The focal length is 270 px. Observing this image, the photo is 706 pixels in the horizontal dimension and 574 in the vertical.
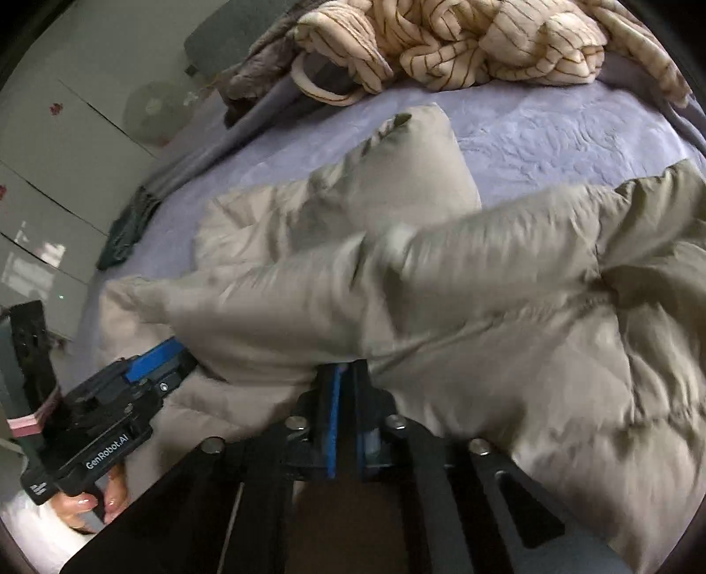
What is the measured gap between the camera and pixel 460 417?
0.286 feet

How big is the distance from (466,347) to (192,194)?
1.650ft

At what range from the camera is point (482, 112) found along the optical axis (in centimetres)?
19.5

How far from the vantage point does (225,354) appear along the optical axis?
12.8cm

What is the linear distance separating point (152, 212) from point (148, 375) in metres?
0.65

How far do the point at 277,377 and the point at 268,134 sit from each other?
42.9 centimetres

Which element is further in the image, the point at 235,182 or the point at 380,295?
the point at 235,182

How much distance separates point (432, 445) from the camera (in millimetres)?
64

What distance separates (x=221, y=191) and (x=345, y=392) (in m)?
0.35

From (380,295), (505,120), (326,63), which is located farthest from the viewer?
(326,63)

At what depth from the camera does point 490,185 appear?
0.533ft

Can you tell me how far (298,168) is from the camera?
27.5 cm

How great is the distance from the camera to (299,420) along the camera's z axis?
0.08m

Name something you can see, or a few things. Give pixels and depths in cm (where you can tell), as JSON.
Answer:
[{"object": "beige puffer jacket", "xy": [508, 331]}, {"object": "lavender bed", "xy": [552, 127], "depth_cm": 14.8}]

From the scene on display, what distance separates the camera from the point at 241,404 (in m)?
0.12

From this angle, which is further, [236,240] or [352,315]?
[236,240]

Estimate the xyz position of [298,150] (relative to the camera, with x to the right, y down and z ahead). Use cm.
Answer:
(-6.0, -18.0, 29.8)

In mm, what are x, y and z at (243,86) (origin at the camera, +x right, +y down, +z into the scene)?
(-159, -324, 305)
